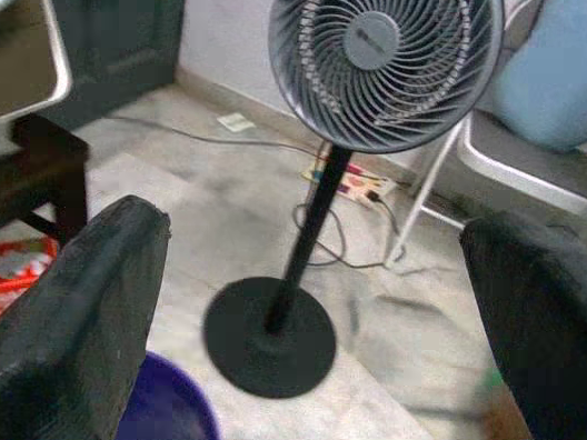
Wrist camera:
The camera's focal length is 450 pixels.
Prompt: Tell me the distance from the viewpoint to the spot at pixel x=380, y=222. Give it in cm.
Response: 137.5 cm.

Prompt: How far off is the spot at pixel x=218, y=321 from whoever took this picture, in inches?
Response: 37.9 in.

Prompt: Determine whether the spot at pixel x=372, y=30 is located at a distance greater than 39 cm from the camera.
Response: Yep.

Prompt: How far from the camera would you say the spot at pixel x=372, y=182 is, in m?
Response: 1.509 m.

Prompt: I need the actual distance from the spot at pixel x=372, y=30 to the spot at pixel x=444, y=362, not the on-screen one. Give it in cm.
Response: 81.7 cm.

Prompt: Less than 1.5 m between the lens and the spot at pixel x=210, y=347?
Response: Yep.

